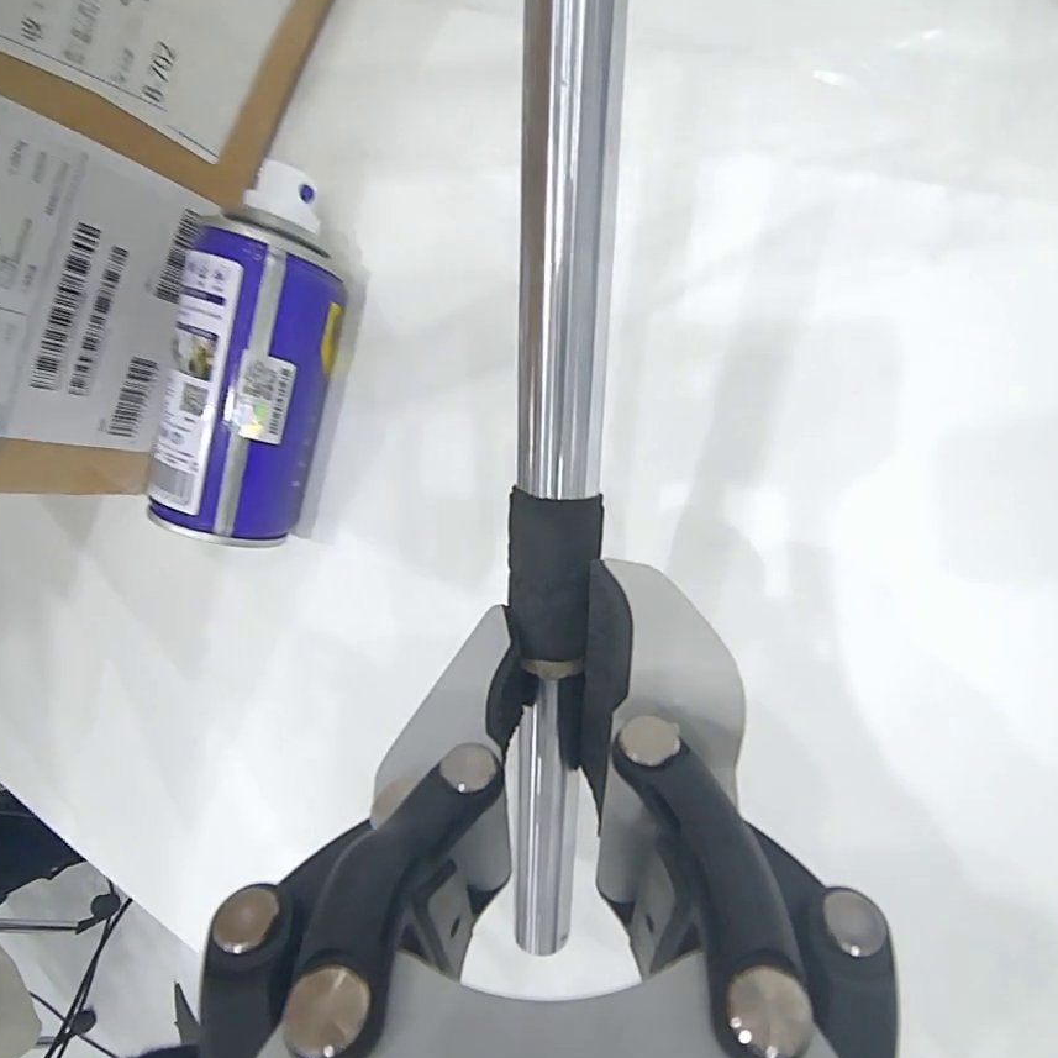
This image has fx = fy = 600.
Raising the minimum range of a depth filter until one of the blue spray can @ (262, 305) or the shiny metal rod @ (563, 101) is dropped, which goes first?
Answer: The shiny metal rod
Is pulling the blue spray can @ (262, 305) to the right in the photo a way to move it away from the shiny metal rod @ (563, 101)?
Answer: No
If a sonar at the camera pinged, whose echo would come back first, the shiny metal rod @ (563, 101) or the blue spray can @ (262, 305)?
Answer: The shiny metal rod
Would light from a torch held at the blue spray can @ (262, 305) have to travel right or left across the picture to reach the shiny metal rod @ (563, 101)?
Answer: Right
